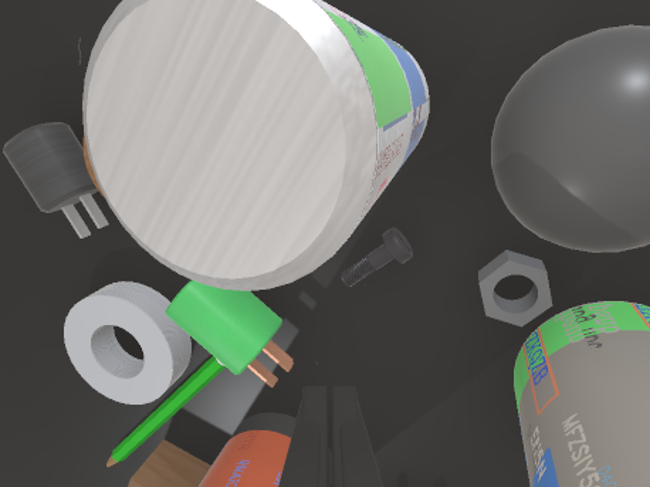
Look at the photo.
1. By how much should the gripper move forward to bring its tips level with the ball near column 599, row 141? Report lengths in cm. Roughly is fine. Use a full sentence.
The along-axis distance from the fingertips to the ball near column 599, row 141 works out to 4 cm.
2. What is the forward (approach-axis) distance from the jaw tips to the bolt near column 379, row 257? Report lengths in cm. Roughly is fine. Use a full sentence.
To be level with the bolt near column 379, row 257, the gripper must still advance 10 cm.
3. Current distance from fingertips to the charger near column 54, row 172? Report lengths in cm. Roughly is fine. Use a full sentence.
The distance from the fingertips to the charger near column 54, row 172 is 18 cm.
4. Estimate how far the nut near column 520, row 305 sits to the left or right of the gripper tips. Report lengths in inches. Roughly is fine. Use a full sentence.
With respect to the gripper tips, the lateral displacement of the nut near column 520, row 305 is 3 in to the right.
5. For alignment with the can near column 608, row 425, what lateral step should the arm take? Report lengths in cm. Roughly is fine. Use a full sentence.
The left-right offset of the can near column 608, row 425 with respect to the end effector is 8 cm to the right.
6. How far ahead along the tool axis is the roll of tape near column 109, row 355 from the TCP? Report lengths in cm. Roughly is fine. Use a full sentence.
Along the gripper's pointing direction, the roll of tape near column 109, row 355 lies ahead of the fingertips by 13 cm.
